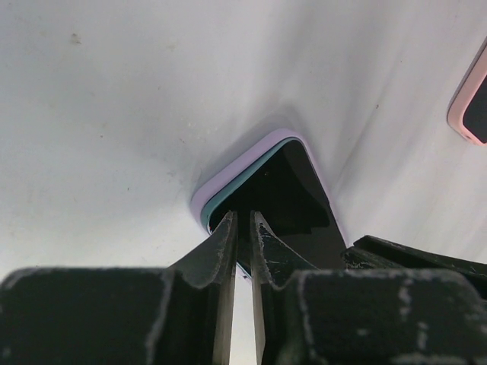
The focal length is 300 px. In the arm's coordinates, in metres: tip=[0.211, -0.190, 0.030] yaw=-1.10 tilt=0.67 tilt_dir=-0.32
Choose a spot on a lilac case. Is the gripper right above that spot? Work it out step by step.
Lilac case: at (229, 171)
Spot straight below the gripper: (226, 203)
Error right in the image ≈ 0.005 m
Error up in the image ≈ 0.014 m
Image right, in the arm's axes = (cos(yaw), sin(yaw)) = (cos(-1.10), sin(-1.10)) = (0.454, -0.891)
Image up, in the arm's axes = (-sin(yaw), cos(yaw)) = (0.891, 0.454)
Move = error right · image right + error up · image up = 0.005 · (0.454, -0.891) + 0.014 · (0.891, 0.454) = (0.015, 0.002) m
Goal = tip + move = (0.211, -0.190) + (0.015, 0.002) = (0.226, -0.188) m
Length of the move = √(0.015² + 0.002²) = 0.015 m
Lined up (within 0.02 m)? 0.015 < 0.02, so yes
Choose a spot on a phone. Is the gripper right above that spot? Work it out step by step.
Phone: at (293, 198)
Spot straight below the gripper: (226, 203)
Error right in the image ≈ 0.044 m
Error up in the image ≈ -0.009 m
Image right, in the arm's axes = (cos(yaw), sin(yaw)) = (cos(-1.10), sin(-1.10)) = (0.454, -0.891)
Image up, in the arm's axes = (-sin(yaw), cos(yaw)) = (0.891, 0.454)
Move = error right · image right + error up · image up = 0.044 · (0.454, -0.891) + (-0.009) · (0.891, 0.454) = (0.012, -0.043) m
Goal = tip + move = (0.211, -0.190) + (0.012, -0.043) = (0.223, -0.233) m
Length of the move = √(0.012² + (-0.043)²) = 0.045 m
Lined up (within 0.02 m)? 0.045 ≥ 0.02, so no
